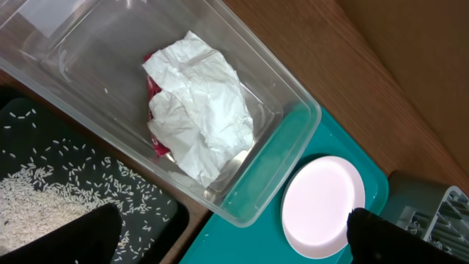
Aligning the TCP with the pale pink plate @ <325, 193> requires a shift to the right.
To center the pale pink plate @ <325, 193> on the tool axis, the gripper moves 0.17 metres to the right and 0.23 metres down.
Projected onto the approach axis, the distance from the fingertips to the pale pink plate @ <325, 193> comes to 0.28 metres.
